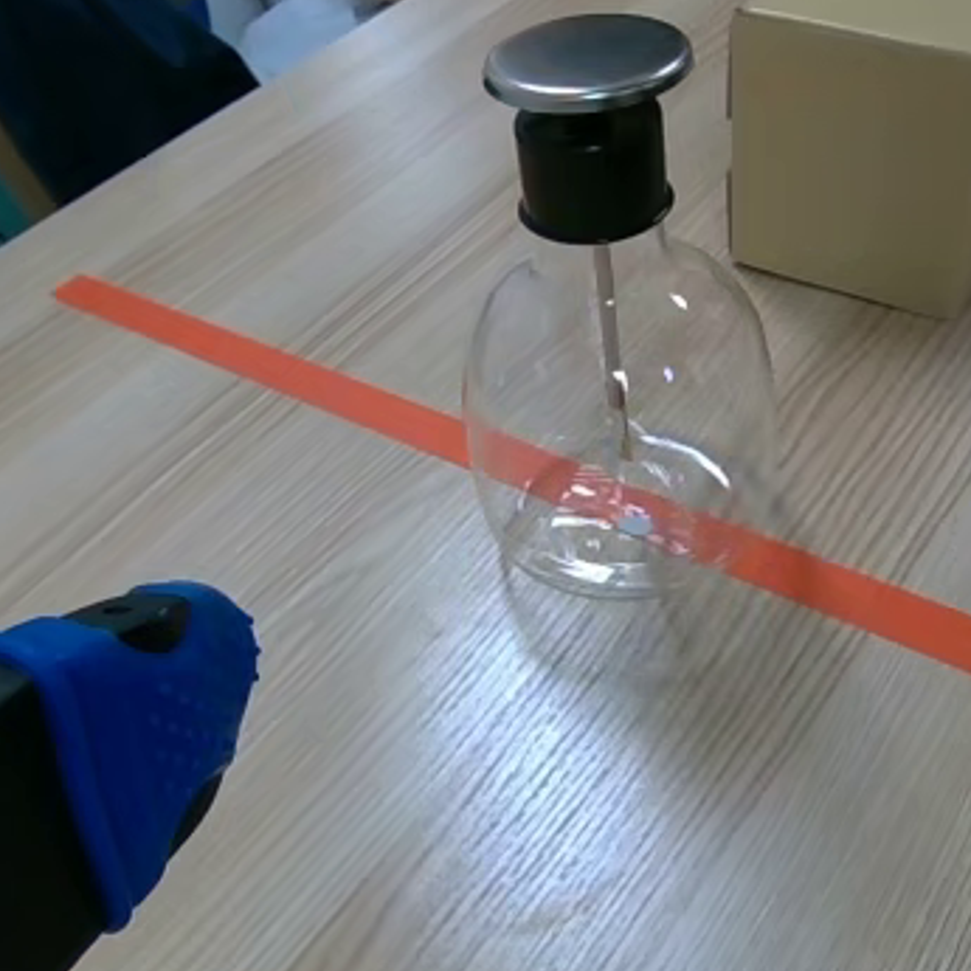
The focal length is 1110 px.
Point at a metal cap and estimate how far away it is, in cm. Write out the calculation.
Location: (586, 63)
Edges: (484, 75), (691, 52)
Size in pixels = sqrt((691 - 484)^2 + (75 - 52)^2) = 208 px
Actual size ≈ 4.8 cm
Distance = focal length * actual size / size in pixels = 1110 * 4.8 / 208 = 25.6 cm
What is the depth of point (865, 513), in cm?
36.2
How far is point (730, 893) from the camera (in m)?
0.281
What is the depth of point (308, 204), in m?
0.533
